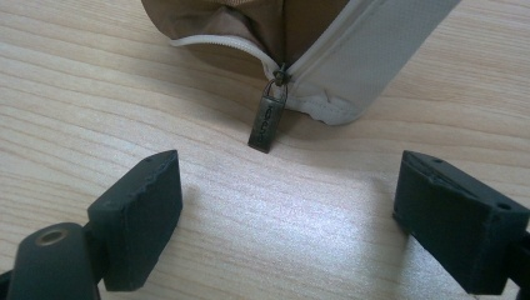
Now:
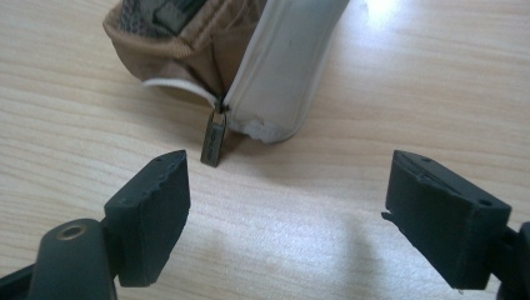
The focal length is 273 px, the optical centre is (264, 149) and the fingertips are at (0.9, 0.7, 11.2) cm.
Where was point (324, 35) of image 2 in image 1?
out of view
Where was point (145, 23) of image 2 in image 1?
out of view
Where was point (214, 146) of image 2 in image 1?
[268, 127]
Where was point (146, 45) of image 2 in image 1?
out of view
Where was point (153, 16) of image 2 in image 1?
out of view
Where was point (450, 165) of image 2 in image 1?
out of view
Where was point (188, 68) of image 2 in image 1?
[246, 20]
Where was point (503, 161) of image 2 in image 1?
out of view
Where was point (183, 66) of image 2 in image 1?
[239, 18]
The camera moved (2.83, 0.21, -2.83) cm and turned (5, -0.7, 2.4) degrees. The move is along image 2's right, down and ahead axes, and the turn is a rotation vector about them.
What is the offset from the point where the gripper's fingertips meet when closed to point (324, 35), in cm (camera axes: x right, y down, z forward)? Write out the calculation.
Same point in image 1: out of view, so can't triangulate
Estimated depth ≈ 9.4 cm
Right of the camera = (x - centre x) × depth / focal length = (324 - 264) × 9.4 / 273 = 2.1 cm
Down from the camera = (y - centre y) × depth / focal length = (35 - 149) × 9.4 / 273 = -3.9 cm
Offset = (right, down, depth) - fingertips = (2.1, -3.9, 9.4) - (0.9, 0.7, 11.2) = (1.2, -4.6, -1.8) cm
If I closed now, would that point be between the fingertips? no
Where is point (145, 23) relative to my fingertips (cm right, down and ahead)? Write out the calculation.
Same point in image 1: out of view, so can't triangulate
Estimated depth ≈ 12.4 cm
Right of the camera = (x - centre x) × depth / focal length = (145 - 264) × 12.4 / 273 = -5.4 cm
Down from the camera = (y - centre y) × depth / focal length = (23 - 149) × 12.4 / 273 = -5.7 cm
Offset = (right, down, depth) - fingertips = (-5.4, -5.7, 12.4) - (0.9, 0.7, 11.2) = (-6.3, -6.4, 1.2) cm
If I closed now, would that point be between the fingertips? no
